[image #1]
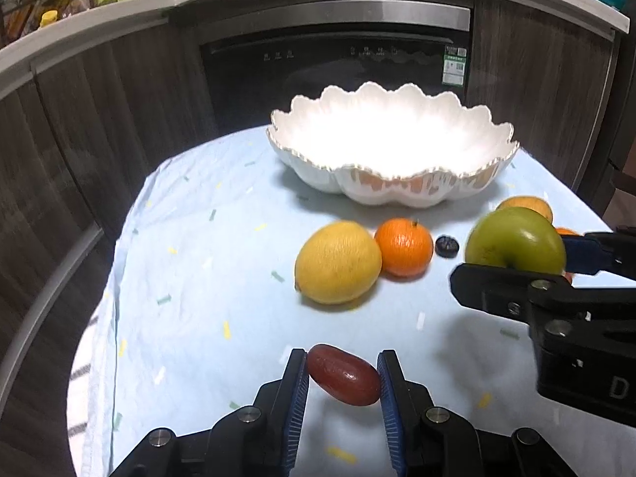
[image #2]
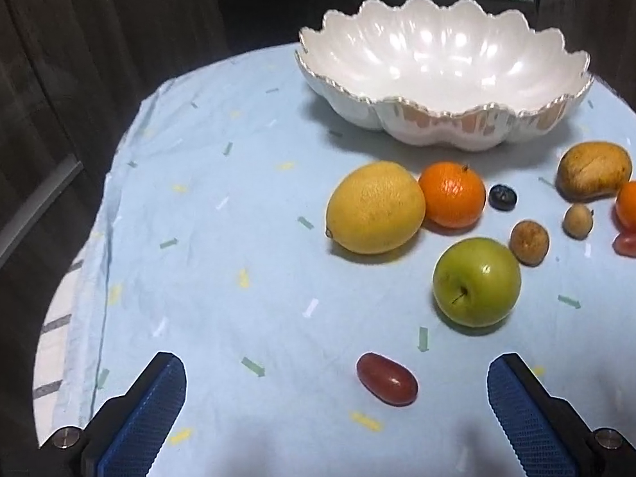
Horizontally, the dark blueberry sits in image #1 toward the right.
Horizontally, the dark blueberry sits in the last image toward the right.
